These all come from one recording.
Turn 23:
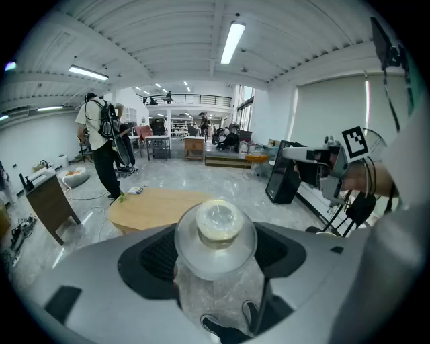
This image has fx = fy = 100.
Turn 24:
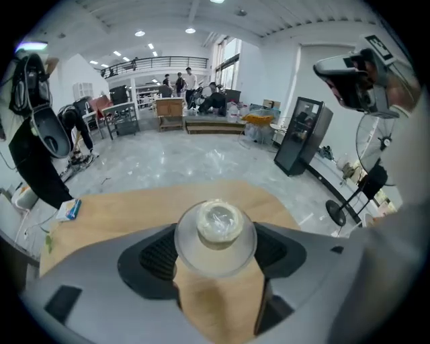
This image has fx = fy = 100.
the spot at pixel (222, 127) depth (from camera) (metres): 2.05
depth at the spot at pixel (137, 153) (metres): 1.17
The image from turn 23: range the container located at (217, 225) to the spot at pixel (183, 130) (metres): 5.04
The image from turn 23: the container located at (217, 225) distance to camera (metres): 0.06
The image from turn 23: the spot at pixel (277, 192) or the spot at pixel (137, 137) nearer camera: spot at pixel (277, 192)
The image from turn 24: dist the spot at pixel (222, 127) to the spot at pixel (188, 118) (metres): 0.77
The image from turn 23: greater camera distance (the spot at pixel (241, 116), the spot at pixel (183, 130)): spot at pixel (183, 130)
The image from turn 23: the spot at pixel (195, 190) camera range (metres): 1.60
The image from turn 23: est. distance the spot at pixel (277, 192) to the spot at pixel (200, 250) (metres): 1.59
